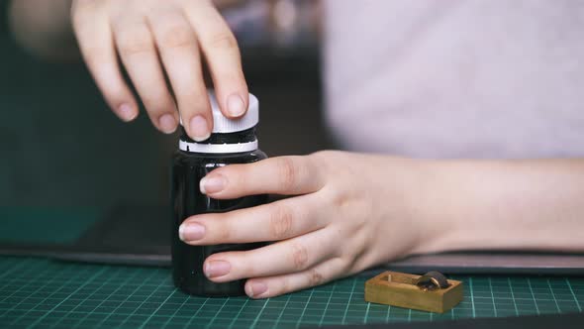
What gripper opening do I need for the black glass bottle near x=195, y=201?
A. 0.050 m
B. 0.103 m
A
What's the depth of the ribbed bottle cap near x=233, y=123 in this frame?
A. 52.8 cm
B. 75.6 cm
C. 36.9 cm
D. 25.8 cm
A
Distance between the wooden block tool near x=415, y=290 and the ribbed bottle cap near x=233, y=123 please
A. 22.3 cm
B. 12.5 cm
B
